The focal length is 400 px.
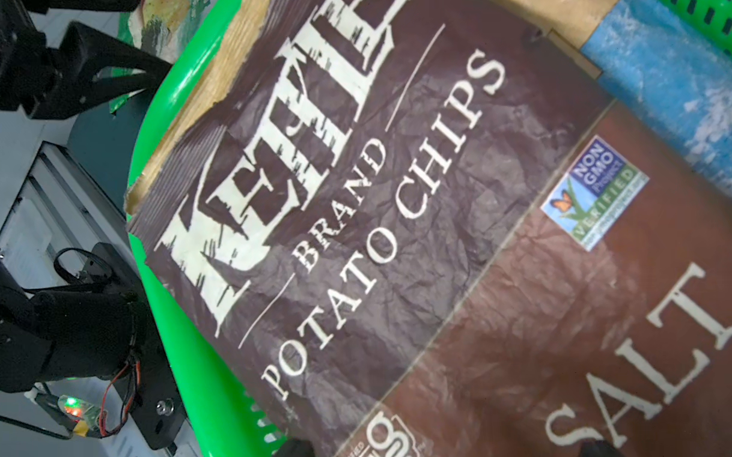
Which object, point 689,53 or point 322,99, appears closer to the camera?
point 689,53

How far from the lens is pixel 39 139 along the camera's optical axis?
581 mm

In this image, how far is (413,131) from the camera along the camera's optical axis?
0.445 feet

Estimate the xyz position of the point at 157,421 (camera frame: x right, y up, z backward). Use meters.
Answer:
(-0.155, -0.140, -0.344)

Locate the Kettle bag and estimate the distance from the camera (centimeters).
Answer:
(378, 257), 14.0 centimeters

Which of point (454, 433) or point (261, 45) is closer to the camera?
point (454, 433)

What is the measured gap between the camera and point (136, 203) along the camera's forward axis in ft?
0.76

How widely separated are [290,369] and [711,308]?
0.14 meters

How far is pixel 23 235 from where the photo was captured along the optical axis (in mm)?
556

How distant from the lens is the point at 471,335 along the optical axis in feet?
0.39

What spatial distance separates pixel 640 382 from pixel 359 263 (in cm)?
9.2

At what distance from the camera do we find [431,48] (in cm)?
13.3

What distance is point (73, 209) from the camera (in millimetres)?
509

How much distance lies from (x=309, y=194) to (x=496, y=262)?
0.250ft

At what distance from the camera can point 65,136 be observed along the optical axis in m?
0.58

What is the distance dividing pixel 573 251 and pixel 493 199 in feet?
0.09

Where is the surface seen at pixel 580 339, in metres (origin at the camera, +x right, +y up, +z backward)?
(0.059, -0.029, -0.102)

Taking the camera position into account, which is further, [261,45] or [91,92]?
[91,92]
